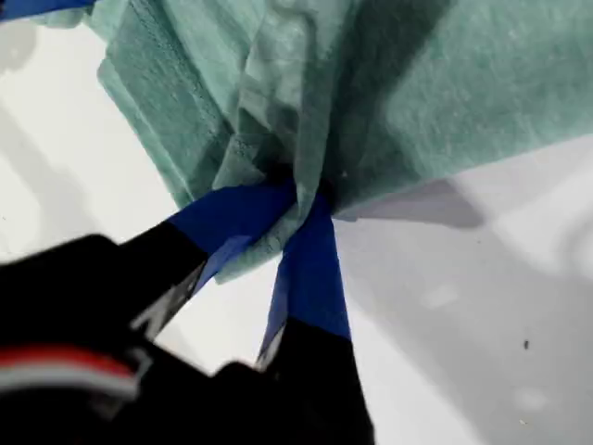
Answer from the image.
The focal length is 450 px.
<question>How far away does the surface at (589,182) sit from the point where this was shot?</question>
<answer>107 mm.</answer>
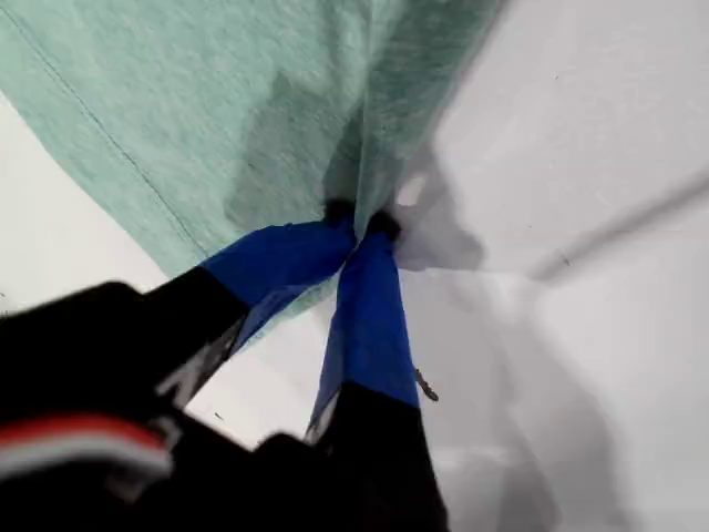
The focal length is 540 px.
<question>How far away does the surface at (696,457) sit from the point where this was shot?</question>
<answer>140 mm.</answer>
